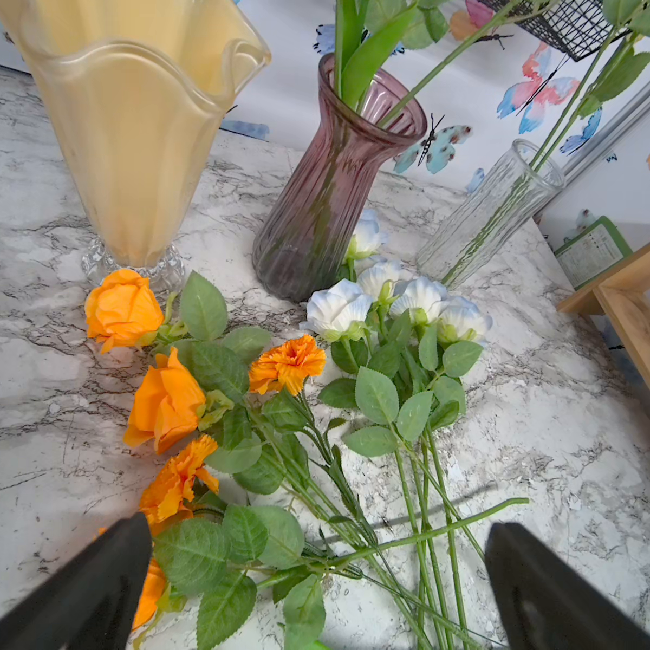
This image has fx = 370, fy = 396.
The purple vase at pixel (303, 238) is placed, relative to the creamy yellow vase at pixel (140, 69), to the right in this shot.
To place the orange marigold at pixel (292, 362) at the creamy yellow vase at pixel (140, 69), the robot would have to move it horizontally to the left in the image.
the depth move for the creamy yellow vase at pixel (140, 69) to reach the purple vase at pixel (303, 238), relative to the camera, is farther
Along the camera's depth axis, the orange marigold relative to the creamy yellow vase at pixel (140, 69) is farther.
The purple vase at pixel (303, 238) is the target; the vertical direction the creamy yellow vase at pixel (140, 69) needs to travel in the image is down.
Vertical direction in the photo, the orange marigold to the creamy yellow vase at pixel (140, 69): up.
